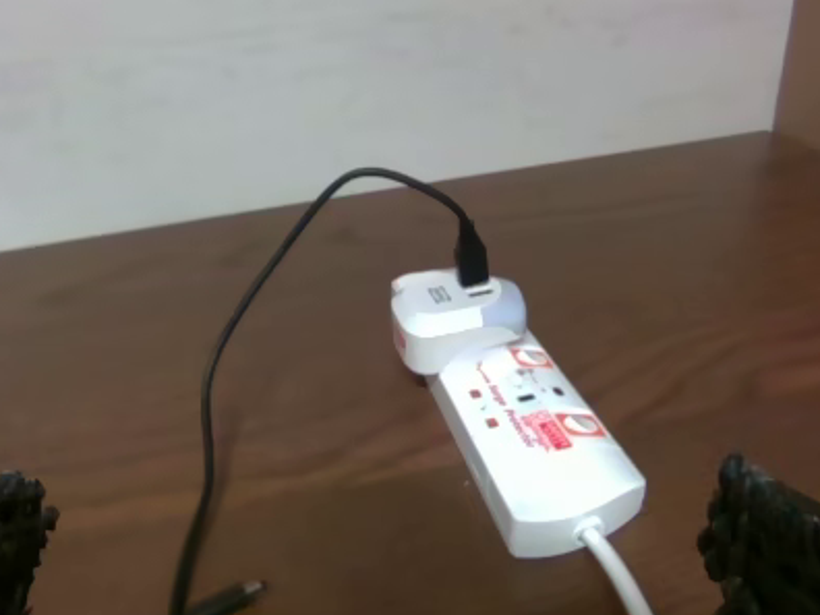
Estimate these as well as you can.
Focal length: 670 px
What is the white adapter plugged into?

The white surge protector strip.

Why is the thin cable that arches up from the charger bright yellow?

It's black, not yellow.

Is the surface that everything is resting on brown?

Yes, it's brown.

Relative to my gripper, is the socket seen at (535,433) on the left or the right?

Right

